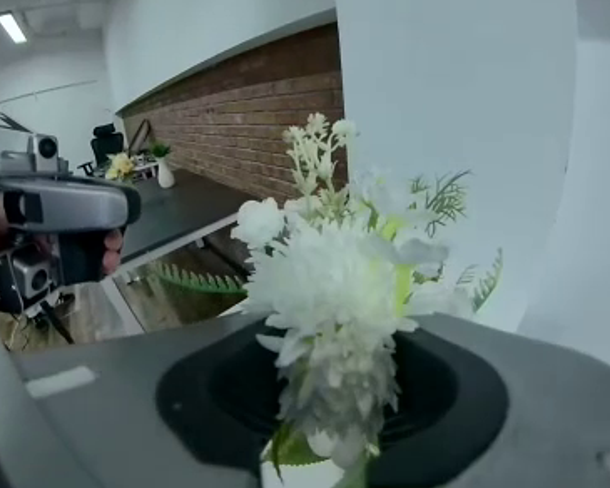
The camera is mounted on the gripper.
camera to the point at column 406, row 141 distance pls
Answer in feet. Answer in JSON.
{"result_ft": 1.3}
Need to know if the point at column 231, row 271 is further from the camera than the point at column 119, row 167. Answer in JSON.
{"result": true}
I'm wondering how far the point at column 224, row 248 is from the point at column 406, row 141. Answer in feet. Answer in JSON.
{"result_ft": 5.8}
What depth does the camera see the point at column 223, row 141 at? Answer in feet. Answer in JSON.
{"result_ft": 4.1}
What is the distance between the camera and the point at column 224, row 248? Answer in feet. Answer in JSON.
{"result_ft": 6.4}
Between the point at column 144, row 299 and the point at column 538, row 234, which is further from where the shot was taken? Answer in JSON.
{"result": "point at column 144, row 299"}
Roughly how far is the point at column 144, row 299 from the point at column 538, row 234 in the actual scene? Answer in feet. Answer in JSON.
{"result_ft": 7.3}
